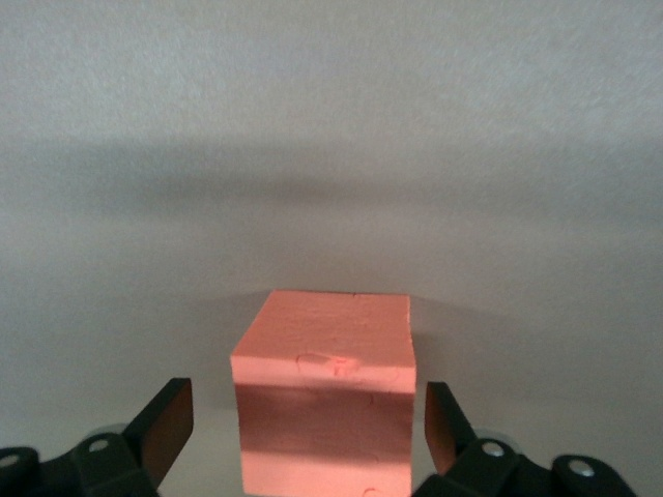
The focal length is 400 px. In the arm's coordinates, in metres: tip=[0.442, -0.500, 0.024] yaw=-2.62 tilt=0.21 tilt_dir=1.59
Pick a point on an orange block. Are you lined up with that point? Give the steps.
Orange block: pixel (323, 400)
Going straight down, the gripper lands at: (309, 404)
Error right in the picture ≈ 0.010 m
Error up in the picture ≈ 0.025 m
Picture right, in the arm's axes = (cos(yaw), sin(yaw)) = (cos(-2.62), sin(-2.62)) = (-0.867, -0.498)
Picture up, in the arm's axes = (-sin(yaw), cos(yaw)) = (0.498, -0.867)
Move = error right × picture right + error up × picture up = 0.010 × (-0.867, -0.498) + 0.025 × (0.498, -0.867) = (0.004, -0.027) m
Target = tip + move = (0.442, -0.500) + (0.004, -0.027) = (0.446, -0.527) m
Length of the move = √(0.004² + (-0.027)²) = 0.027 m
Lined up (within 0.02 m)? 0.027 ≥ 0.02, so no
